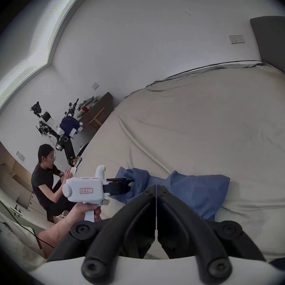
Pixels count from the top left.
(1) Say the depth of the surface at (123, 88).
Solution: 1516 mm.
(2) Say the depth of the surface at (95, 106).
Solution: 1485 mm.
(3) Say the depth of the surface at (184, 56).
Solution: 828 mm.
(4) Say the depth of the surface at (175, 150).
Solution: 396 mm.
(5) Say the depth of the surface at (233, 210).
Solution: 155 mm.
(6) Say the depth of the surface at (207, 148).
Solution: 313 mm.
